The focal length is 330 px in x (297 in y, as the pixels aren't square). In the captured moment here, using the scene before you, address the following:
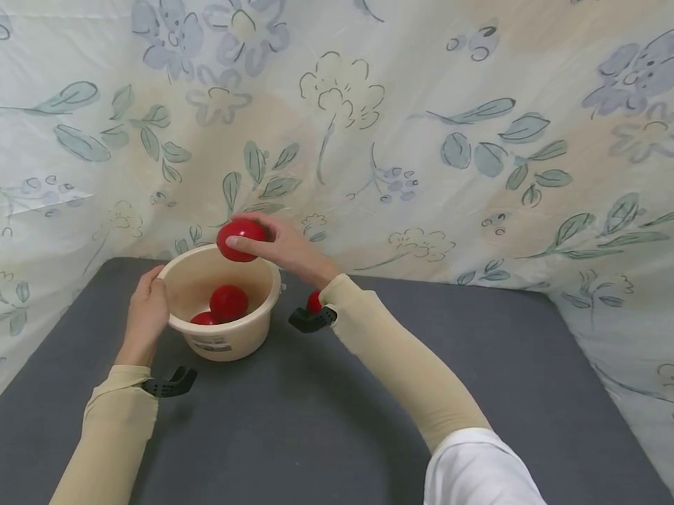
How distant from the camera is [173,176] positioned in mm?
513

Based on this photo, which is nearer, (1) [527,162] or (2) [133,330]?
(2) [133,330]

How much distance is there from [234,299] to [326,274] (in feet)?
0.756

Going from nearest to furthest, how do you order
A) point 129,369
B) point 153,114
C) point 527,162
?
point 129,369 < point 153,114 < point 527,162

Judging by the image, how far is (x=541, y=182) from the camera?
57.1cm

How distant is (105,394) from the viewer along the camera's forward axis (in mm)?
356

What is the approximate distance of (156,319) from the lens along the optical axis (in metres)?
0.420

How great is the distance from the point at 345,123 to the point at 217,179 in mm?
236

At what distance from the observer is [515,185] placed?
0.571 meters

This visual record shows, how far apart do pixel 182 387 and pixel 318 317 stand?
203mm

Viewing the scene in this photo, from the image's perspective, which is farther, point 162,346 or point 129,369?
point 162,346

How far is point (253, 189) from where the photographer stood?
1.830 ft

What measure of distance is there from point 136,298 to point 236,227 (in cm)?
17.8

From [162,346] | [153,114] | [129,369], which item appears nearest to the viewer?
[129,369]

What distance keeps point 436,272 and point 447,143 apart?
32.8 centimetres

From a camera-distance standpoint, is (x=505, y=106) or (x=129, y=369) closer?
(x=129, y=369)

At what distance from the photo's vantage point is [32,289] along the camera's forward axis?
1.602 ft

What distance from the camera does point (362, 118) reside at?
18.24 inches

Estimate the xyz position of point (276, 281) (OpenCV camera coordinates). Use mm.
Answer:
(-96, 51, 514)

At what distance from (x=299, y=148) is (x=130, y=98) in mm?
250

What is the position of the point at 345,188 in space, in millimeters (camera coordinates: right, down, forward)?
(14, -122, 571)

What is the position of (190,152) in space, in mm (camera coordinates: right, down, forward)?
(-223, -169, 483)

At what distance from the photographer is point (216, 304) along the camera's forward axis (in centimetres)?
55.1
